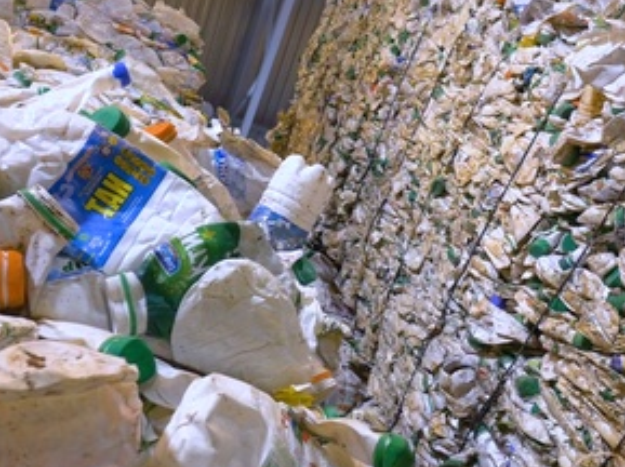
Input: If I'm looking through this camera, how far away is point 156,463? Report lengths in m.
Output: 0.400
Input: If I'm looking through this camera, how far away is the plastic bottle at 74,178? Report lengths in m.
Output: 0.505
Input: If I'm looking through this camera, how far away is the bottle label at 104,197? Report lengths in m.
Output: 0.507
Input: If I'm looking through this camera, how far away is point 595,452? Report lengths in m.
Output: 0.541
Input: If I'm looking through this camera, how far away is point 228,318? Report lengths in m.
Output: 0.464
